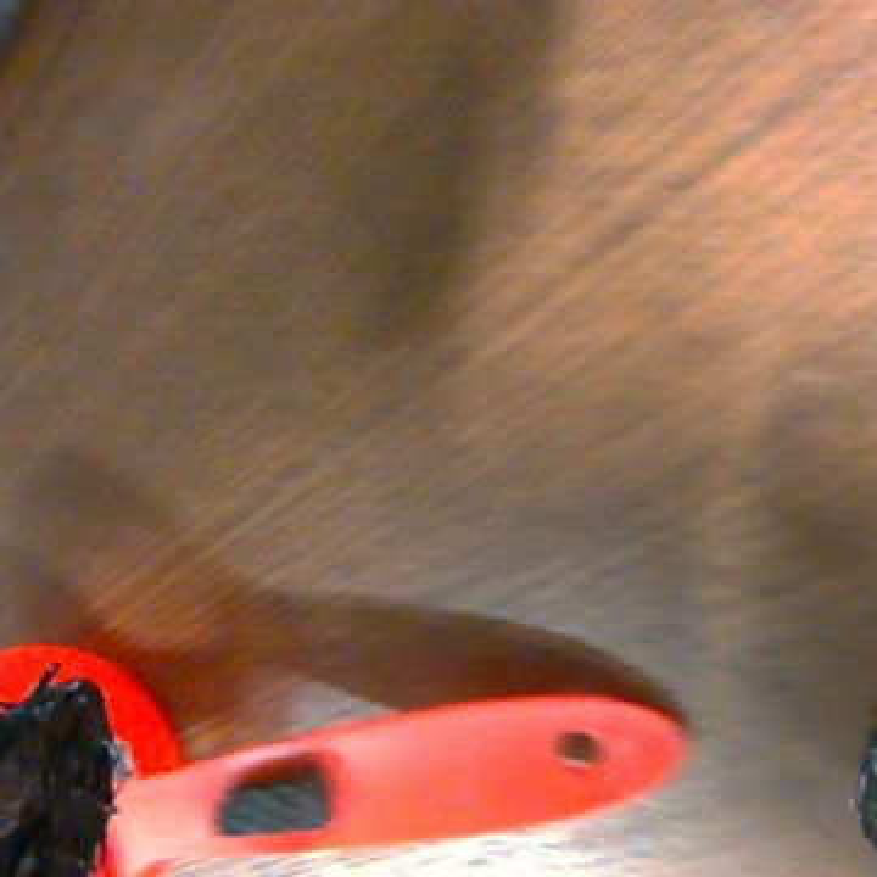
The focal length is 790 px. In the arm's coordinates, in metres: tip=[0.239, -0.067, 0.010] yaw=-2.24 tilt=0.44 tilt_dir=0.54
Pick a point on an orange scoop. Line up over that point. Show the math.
Orange scoop: at (488, 766)
Where the gripper would land: (561, 641)
Error right in the picture ≈ -0.009 m
Error up in the picture ≈ -0.020 m
Picture right, in the arm's axes = (cos(yaw), sin(yaw)) = (cos(-2.24), sin(-2.24)) = (-0.620, -0.784)
Picture up, in the arm's axes = (-sin(yaw), cos(yaw)) = (0.784, -0.620)
Move = error right × picture right + error up × picture up = -0.009 × (-0.620, -0.784) + (-0.020) × (0.784, -0.620) = (-0.010, 0.019) m
New position = tip + move = (0.239, -0.067) + (-0.010, 0.019) = (0.229, -0.048) m
Distance to move = √((-0.010)² + 0.019²) = 0.021 m
Lined up already (within 0.02 m)? 0.021 ≥ 0.02, so no
